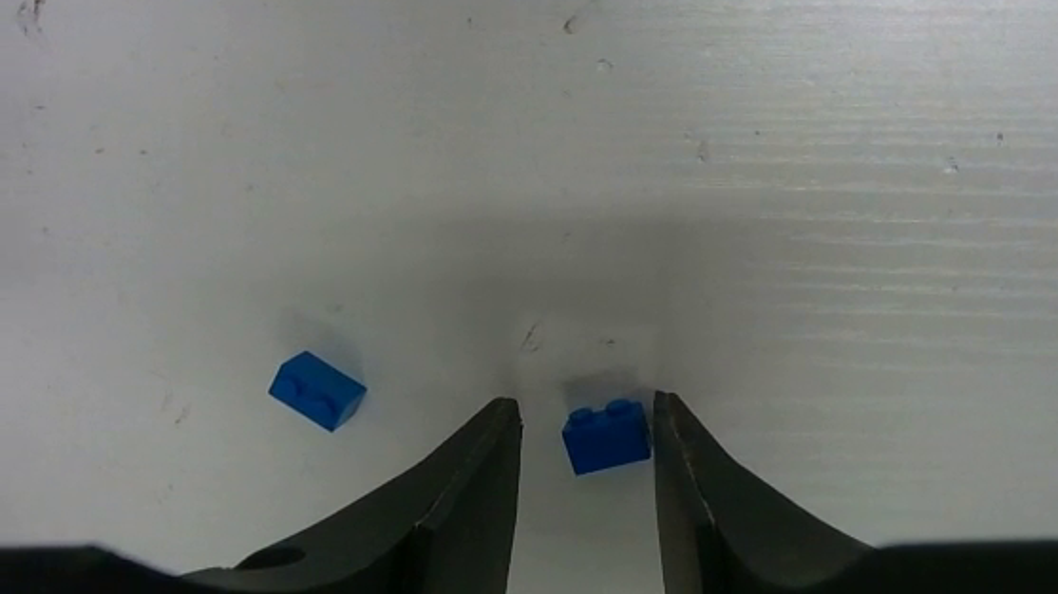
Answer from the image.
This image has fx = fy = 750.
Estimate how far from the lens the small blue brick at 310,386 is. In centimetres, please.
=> About 15.2cm.
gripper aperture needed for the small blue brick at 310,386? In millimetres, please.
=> Probably around 11mm.
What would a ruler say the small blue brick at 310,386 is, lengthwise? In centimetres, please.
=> I'd guess 1.7cm.
